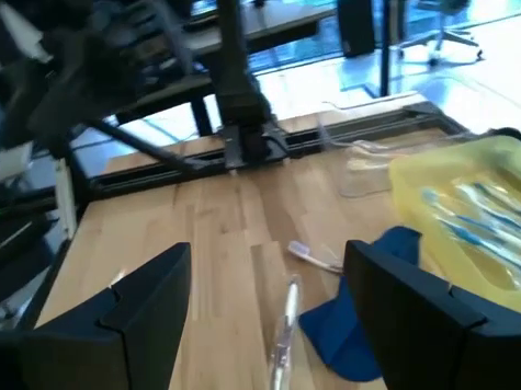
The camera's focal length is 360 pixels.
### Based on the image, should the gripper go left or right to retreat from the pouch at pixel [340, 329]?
left

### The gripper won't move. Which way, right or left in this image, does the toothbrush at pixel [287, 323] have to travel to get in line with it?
left

